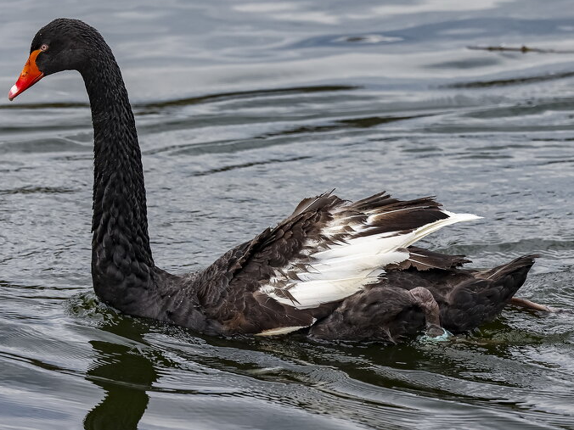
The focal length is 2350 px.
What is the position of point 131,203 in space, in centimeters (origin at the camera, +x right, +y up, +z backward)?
(-89, 7, -1347)

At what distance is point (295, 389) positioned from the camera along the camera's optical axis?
36.7ft

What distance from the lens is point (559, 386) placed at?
11.1 meters

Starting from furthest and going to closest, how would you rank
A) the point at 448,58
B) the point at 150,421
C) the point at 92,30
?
the point at 448,58, the point at 92,30, the point at 150,421

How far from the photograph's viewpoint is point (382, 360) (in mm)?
12004

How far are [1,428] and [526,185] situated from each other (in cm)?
799

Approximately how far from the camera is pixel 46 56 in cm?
1363

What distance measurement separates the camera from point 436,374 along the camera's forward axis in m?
11.6

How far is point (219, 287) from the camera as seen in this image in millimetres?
12667

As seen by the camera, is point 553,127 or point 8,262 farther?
point 553,127

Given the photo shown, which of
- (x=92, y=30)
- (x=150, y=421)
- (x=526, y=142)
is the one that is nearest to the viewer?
(x=150, y=421)

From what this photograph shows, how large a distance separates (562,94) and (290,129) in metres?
2.79

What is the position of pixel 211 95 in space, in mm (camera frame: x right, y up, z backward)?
(-739, 1178, -23099)

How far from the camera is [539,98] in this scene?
2197 cm

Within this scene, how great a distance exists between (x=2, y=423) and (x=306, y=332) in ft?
7.98

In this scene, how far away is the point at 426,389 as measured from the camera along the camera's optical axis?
1117 centimetres

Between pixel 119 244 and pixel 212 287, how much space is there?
3.05ft

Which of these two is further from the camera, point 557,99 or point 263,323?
point 557,99

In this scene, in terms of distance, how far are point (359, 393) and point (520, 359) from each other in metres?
1.18

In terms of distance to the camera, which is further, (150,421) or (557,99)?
(557,99)

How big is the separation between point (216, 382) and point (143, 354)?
1.02 m

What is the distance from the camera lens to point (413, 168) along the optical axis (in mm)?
18712

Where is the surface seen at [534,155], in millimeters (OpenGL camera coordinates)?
(1995, 479, -18983)
